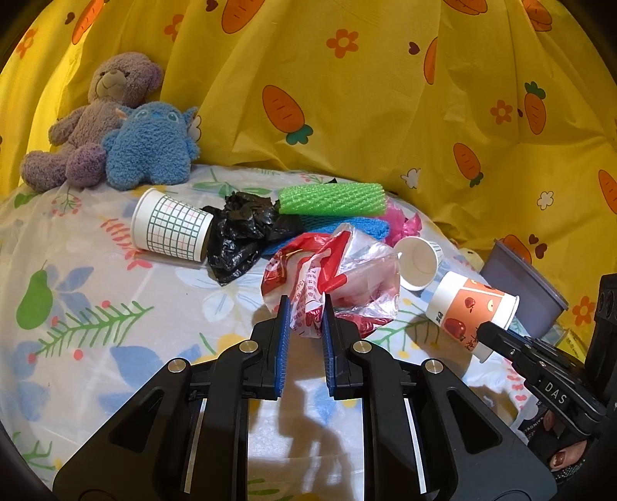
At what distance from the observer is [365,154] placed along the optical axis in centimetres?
51.2

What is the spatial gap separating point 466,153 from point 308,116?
0.485 meters

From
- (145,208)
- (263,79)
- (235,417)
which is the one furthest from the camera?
(263,79)

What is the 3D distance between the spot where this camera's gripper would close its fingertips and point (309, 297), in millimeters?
26

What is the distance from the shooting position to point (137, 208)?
18.0cm

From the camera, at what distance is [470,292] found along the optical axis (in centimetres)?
17.0

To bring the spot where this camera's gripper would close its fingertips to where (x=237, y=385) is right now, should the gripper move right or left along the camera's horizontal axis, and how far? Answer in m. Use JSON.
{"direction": "left", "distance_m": 0.020}

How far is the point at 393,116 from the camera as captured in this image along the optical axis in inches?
16.90

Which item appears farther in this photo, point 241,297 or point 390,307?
point 241,297

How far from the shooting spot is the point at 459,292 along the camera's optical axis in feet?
0.581

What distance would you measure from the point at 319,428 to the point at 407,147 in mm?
537

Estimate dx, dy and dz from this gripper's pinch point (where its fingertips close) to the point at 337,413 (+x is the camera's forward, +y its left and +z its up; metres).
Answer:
(0.005, -0.023, -0.085)

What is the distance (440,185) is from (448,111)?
0.744 ft

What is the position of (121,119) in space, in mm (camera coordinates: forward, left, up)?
(305, 363, 250)

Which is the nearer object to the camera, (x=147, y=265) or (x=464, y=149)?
(x=147, y=265)

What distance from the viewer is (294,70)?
16.54 inches

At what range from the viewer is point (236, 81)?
340 millimetres

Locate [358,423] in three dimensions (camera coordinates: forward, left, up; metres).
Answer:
(0.130, -0.038, -0.128)

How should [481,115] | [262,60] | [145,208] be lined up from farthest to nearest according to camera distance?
[481,115], [262,60], [145,208]

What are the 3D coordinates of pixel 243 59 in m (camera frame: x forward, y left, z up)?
(0.314, 0.112, 0.335)

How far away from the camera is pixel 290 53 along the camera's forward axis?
39.1 cm

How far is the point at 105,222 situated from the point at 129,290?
142 mm

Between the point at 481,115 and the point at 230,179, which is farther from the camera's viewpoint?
the point at 481,115

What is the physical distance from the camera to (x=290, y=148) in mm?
537

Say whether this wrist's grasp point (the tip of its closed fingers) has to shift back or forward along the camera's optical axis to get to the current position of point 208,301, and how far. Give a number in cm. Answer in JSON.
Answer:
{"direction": "forward", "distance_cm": 6.4}

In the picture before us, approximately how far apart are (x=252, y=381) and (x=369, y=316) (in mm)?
84
